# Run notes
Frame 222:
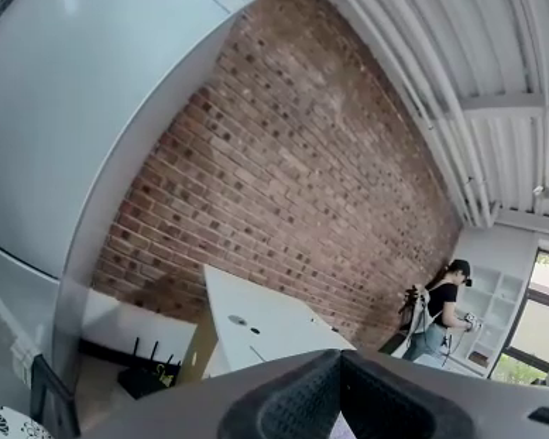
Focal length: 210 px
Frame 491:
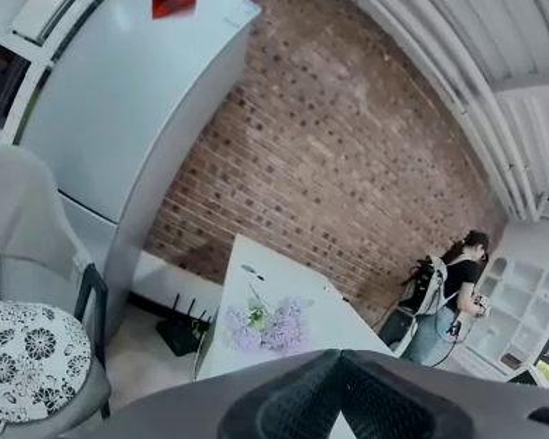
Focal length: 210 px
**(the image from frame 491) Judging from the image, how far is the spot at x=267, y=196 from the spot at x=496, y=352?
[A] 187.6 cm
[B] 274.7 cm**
B

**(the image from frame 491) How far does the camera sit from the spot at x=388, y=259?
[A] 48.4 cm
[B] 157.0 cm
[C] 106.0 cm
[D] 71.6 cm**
B

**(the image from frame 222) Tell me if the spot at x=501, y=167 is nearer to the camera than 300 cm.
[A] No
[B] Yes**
B

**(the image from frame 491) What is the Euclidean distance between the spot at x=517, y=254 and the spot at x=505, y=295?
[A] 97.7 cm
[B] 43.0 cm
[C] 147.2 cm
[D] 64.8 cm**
D

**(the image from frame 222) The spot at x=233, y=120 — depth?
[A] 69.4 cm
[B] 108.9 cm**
B

